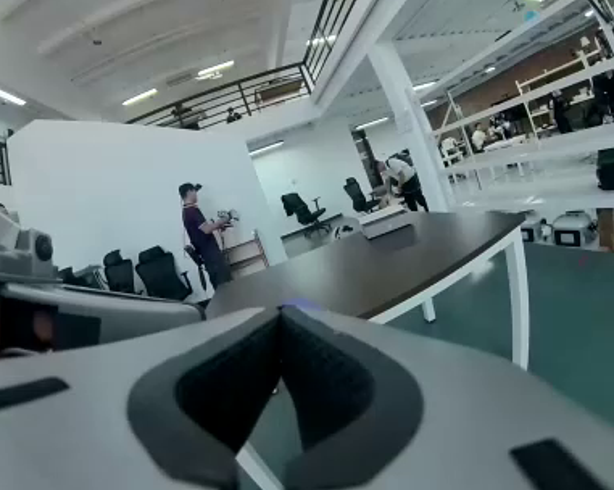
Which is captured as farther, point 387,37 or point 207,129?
point 207,129

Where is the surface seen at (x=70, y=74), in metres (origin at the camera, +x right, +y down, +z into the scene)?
(-6.186, -4.091, 3.495)

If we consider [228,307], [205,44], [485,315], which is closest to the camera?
[228,307]

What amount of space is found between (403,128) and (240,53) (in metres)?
6.801

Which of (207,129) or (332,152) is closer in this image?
(207,129)

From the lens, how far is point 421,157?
8.245 feet

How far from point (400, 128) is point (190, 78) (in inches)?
264.46

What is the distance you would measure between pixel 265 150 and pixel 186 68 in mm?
4197

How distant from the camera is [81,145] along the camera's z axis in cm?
240.4

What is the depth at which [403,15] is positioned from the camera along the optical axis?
5.593ft

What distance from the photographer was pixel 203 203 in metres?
3.000

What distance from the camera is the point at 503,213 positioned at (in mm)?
821

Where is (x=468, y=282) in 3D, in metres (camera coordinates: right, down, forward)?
(1.291, 0.348, 1.833)

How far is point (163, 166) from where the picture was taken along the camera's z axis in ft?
9.155

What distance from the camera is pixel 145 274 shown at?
2.714m

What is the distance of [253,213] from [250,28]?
19.917 feet

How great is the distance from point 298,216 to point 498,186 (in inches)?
148.67

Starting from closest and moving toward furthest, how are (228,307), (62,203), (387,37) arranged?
(228,307) < (387,37) < (62,203)

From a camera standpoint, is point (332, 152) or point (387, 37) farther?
point (332, 152)

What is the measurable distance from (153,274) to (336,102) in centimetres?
424.3

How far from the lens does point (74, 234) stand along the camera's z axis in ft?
8.432

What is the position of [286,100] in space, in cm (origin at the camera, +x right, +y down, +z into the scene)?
(-41.1, -308.6, 457.4)

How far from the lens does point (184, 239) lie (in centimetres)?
300.3
